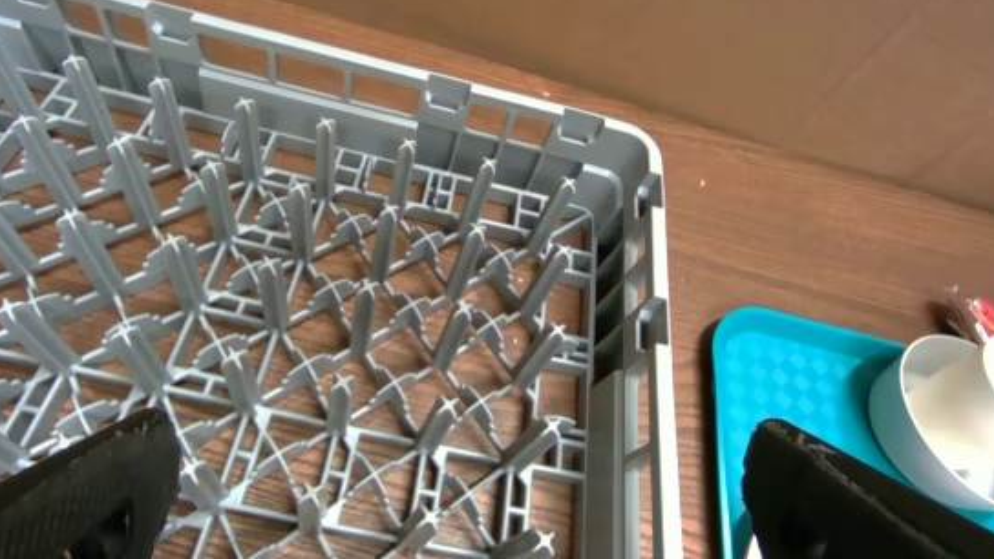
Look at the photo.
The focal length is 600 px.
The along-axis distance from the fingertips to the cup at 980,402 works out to two hundred thirteen millimetres.
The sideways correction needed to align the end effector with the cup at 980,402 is three hundred twenty-three millimetres to the right.
